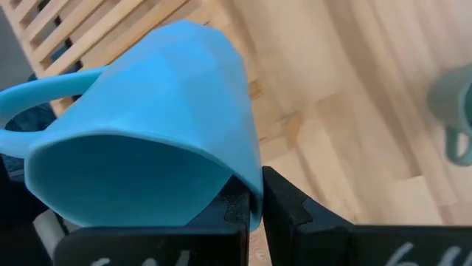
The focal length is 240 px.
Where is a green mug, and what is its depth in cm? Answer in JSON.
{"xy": [450, 95], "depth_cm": 26.2}
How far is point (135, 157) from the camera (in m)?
0.127
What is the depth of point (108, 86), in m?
0.086
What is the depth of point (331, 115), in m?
0.354
